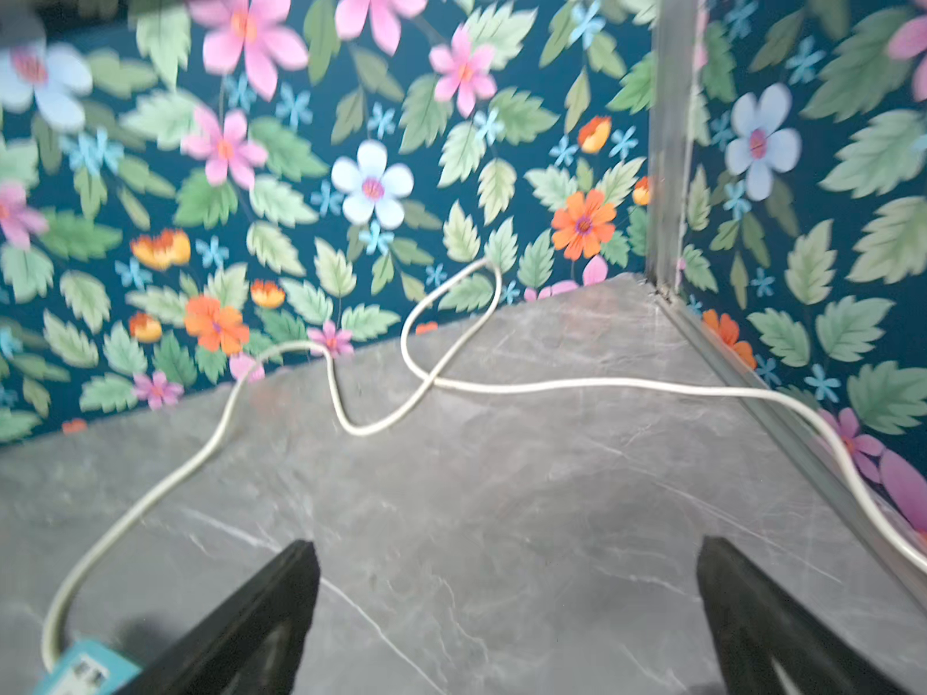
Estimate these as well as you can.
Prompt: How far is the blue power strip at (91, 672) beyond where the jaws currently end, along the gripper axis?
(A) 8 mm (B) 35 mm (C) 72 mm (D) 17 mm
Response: (C) 72 mm

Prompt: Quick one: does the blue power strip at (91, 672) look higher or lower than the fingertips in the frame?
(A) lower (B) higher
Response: (A) lower

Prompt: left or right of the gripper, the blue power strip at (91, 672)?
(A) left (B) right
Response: (A) left

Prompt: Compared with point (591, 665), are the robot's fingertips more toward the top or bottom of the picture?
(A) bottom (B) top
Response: (B) top

